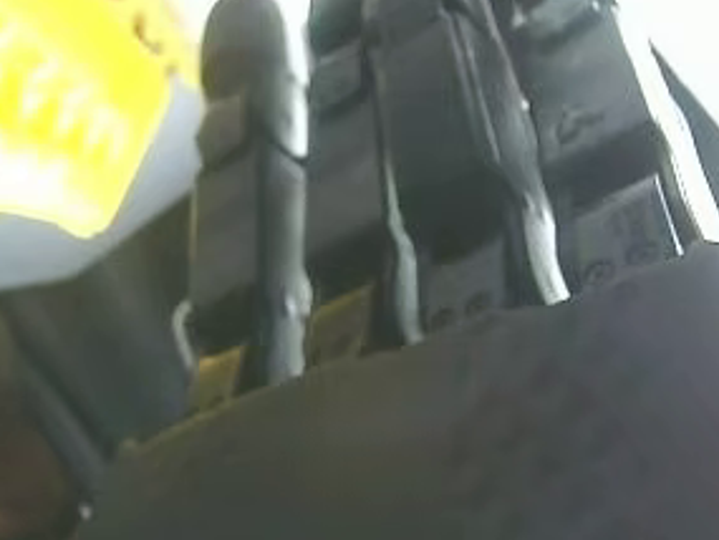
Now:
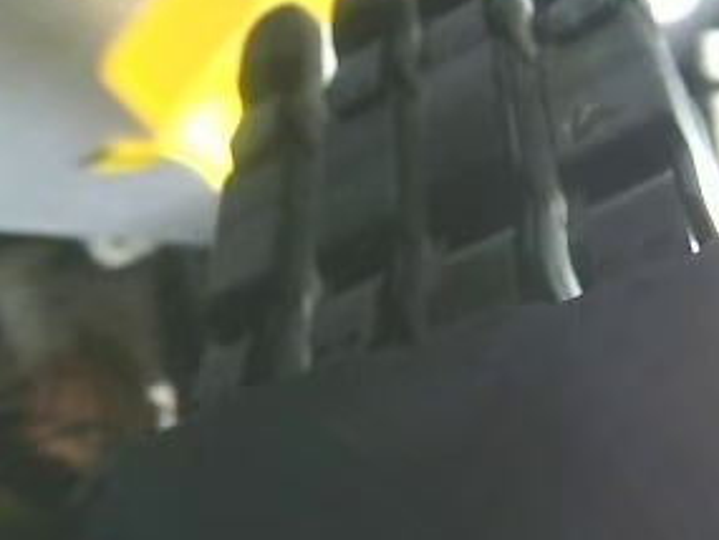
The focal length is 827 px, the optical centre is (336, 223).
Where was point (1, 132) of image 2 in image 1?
out of view
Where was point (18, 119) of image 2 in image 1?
out of view
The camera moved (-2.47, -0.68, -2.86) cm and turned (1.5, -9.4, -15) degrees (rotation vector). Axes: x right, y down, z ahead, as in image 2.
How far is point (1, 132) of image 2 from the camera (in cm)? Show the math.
Same point in image 1: out of view, so can't triangulate
Estimated depth ≈ 36.9 cm
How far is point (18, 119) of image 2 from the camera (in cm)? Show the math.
Same point in image 1: out of view, so can't triangulate
Estimated depth ≈ 36.3 cm
